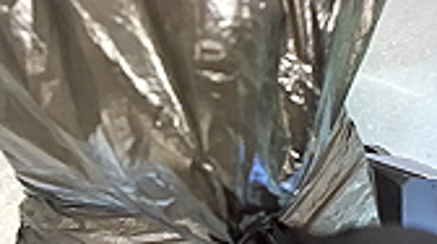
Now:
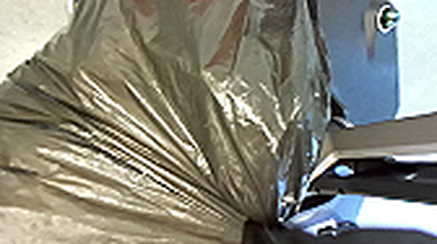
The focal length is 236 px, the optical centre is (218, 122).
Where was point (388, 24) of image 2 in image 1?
out of view
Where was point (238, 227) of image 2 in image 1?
out of view
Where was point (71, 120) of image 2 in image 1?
out of view
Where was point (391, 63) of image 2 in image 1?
out of view
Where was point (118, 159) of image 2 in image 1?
out of view
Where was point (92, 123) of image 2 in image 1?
out of view
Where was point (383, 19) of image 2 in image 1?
out of view
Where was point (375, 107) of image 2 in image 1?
out of view
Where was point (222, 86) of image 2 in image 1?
out of view
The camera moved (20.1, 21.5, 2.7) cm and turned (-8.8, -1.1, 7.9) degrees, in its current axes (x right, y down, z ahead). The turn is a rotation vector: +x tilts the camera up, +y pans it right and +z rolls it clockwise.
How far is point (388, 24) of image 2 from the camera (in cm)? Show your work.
In image 1: out of view, so can't triangulate
Depth ≈ 50.6 cm
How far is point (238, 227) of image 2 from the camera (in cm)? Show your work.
In image 1: out of view, so can't triangulate
Depth ≈ 12.7 cm
